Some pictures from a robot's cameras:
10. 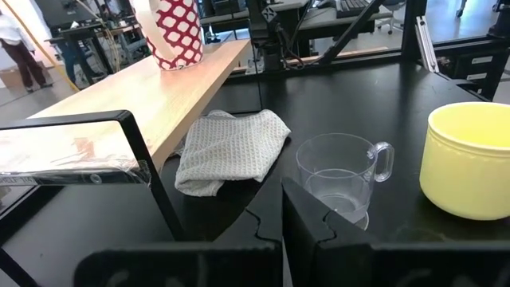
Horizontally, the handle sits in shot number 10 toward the right.
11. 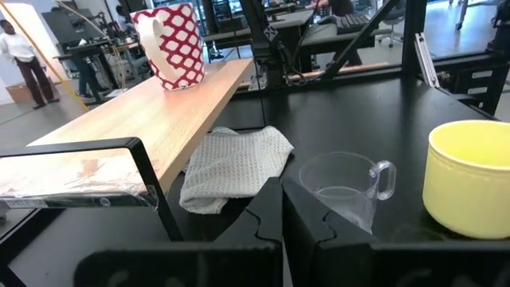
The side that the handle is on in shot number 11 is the left.
